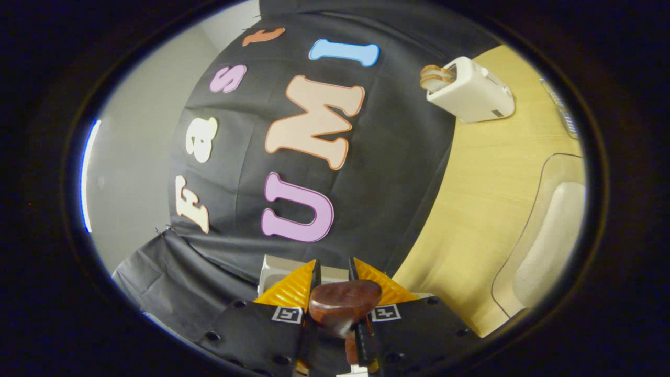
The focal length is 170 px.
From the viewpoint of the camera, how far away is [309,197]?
0.629 metres

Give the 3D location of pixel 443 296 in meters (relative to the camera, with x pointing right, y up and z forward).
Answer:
(0.288, -0.317, 0.299)

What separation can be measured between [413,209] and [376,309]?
63.9 cm

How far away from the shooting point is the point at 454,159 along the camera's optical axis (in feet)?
1.617

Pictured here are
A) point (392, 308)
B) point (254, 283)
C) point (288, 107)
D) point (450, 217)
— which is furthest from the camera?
point (254, 283)

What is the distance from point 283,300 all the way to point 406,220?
2.142 ft

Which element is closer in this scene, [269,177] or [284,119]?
[284,119]

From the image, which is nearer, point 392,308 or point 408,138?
point 392,308

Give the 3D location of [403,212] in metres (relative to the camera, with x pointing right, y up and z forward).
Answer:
(0.270, -0.091, 0.634)

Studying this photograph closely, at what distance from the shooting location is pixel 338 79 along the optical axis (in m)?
0.505

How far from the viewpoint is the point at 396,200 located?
62.3 cm

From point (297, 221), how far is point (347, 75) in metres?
0.704

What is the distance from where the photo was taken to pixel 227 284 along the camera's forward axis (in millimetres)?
554

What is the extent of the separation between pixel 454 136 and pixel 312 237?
0.757 meters

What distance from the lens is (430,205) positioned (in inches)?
24.63

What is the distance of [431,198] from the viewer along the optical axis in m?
0.619

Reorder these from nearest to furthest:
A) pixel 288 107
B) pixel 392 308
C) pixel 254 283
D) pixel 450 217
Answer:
pixel 392 308 < pixel 450 217 < pixel 288 107 < pixel 254 283

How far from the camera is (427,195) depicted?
61.5cm

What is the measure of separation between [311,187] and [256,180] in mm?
222

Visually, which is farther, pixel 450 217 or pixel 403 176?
pixel 403 176

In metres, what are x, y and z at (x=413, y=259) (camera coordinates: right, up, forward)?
(0.286, -0.278, 0.528)

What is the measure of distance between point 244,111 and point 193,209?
61.4 cm

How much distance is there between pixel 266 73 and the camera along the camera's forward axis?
1.628 ft
